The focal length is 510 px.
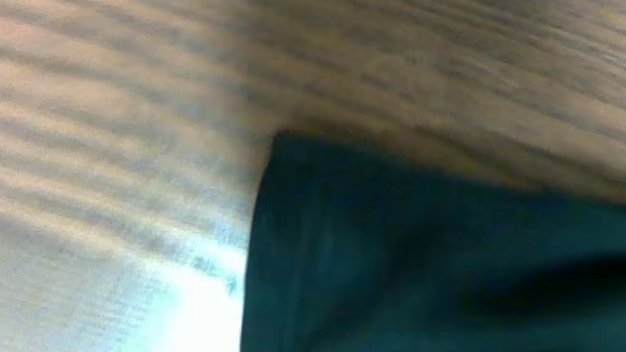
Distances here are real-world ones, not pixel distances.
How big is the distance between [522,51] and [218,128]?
0.319ft

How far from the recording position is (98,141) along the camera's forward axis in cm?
16.3

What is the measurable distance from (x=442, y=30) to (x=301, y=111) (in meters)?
0.049

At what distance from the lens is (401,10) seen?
6.19 inches

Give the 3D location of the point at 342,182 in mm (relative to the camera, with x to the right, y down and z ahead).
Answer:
(10, 2, 162)

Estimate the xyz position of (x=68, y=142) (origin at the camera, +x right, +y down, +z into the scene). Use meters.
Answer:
(-0.075, -0.010, 0.163)

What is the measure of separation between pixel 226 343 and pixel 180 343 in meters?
0.015

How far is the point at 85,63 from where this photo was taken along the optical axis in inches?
6.35

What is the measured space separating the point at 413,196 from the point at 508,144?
0.034 m

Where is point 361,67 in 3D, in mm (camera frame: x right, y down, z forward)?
(15, -33, 159)

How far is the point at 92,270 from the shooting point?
0.167 metres

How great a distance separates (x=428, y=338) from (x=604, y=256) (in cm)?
6.5

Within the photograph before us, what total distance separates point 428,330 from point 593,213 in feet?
0.219

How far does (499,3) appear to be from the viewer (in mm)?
156

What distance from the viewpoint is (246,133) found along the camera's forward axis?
0.162 meters

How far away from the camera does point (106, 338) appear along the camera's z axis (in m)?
0.169

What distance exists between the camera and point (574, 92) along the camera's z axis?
0.517ft

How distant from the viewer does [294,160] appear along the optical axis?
162mm
